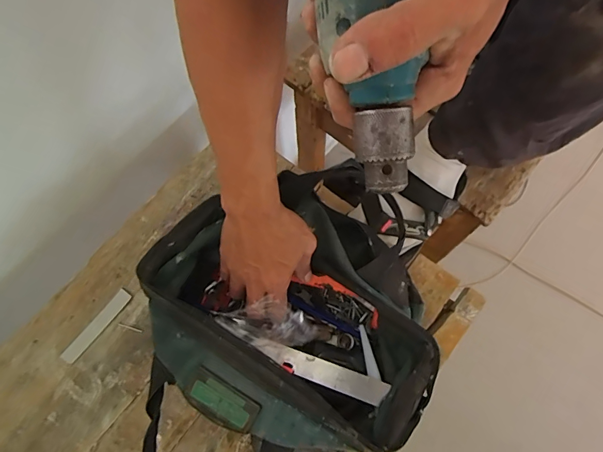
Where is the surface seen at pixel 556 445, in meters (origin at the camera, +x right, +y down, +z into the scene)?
(0.762, 0.656, 1.193)

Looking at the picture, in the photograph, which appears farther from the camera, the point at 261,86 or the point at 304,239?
the point at 304,239

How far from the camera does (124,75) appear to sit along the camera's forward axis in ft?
1.745

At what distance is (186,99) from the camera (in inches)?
26.52

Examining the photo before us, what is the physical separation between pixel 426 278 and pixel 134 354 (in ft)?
1.321

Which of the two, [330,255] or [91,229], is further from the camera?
[91,229]

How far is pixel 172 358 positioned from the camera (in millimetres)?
423

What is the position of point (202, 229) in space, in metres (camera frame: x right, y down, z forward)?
(-0.126, 0.005, 0.505)

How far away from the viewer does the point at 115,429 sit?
0.488 meters

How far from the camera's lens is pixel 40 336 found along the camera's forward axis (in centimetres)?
52.7

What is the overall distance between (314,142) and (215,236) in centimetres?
44.2

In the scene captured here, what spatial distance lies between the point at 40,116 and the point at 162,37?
0.200 metres

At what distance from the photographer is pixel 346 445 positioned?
0.393 metres

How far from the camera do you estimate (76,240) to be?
650 mm

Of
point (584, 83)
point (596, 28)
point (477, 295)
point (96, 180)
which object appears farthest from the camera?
point (96, 180)

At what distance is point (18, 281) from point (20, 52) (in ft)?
1.203

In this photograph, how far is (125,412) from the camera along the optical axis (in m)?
0.494

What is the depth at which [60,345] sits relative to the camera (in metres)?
0.525

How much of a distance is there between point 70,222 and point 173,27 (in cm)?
33.1

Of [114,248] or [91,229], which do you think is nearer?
[114,248]

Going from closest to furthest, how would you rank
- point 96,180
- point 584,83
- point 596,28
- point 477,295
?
point 596,28, point 584,83, point 477,295, point 96,180

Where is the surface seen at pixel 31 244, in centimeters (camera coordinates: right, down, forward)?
(-39.2, 2.7, 58.1)

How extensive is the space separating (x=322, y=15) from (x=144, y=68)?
424 mm
